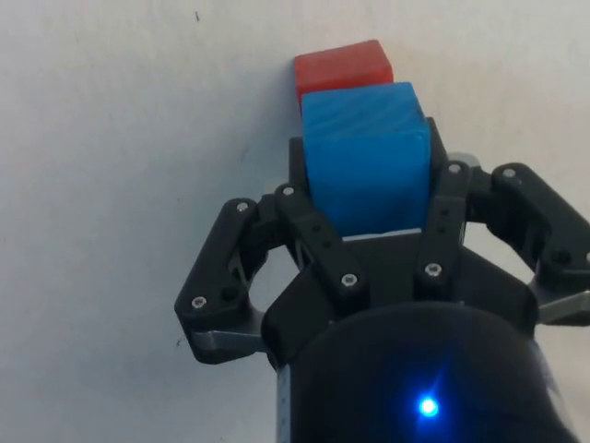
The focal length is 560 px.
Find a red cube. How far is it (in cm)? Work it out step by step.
Pixel: (342, 65)
Edges: (295, 83), (386, 57)
Apparent size = √((386 − 295)² + (83 − 57)²) = 95 px
True size ≈ 4.8 cm
Distance from the camera = focal length × true size / apparent size = 560 × 4.8 / 95 = 28.3 cm
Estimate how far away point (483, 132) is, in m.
0.350
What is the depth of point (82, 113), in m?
0.335
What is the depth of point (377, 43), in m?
0.308
